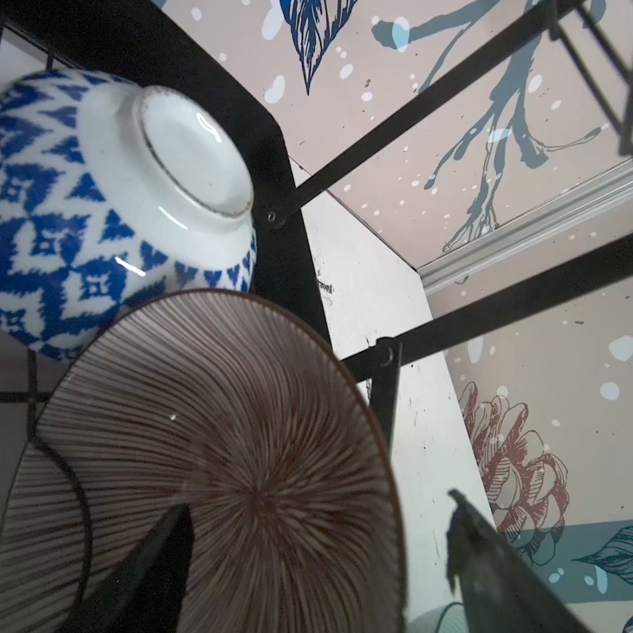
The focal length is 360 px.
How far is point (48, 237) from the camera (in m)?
0.098
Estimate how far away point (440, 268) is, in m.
0.701
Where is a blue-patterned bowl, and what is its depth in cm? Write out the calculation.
Position in the image: (63, 222)
Edges: (36, 72), (129, 309)
Span in pixels = sqrt((129 - 36)^2 + (309 - 72)^2) = 255 px
Real span ≈ 7.6 cm
Depth = focal length * real span / span in pixels = 360 * 7.6 / 255 = 10.7 cm
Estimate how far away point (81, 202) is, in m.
0.101
